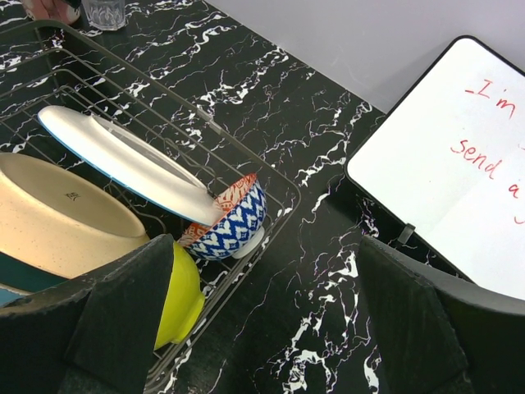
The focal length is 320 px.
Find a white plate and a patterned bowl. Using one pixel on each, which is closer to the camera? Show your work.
White plate: at (102, 144), depth ≈ 25.4 cm
Patterned bowl: at (238, 233), depth ≈ 31.8 cm
Comparison: 25.4 < 31.8
Closer to the camera: white plate
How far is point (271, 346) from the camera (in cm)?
38.0
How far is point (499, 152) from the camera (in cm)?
47.6
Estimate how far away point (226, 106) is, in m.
0.564
